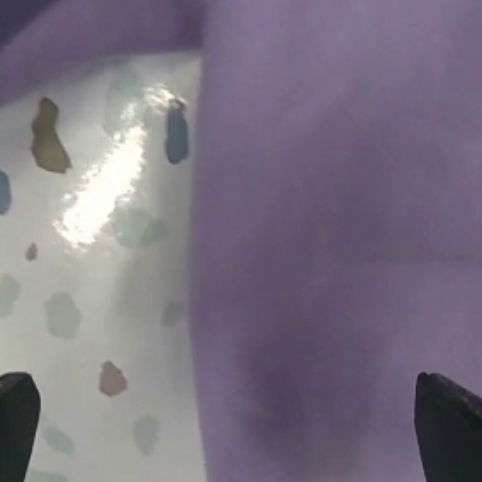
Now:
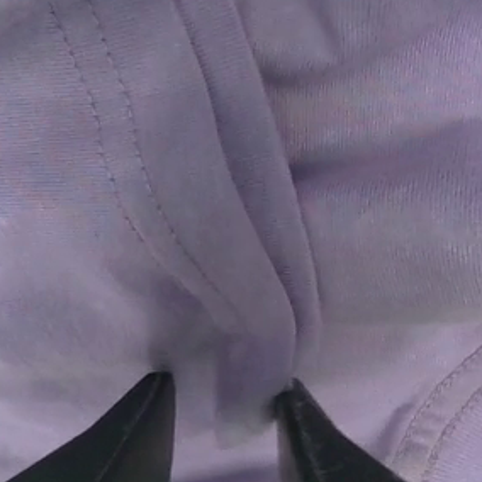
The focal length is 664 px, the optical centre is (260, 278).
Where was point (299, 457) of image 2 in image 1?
on the gripper
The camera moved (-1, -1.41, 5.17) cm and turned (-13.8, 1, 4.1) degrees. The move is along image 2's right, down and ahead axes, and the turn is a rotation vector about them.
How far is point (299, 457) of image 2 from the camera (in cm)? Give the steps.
In image 1: it moves with the camera, so can't triangulate
Estimated depth ~ 9.6 cm
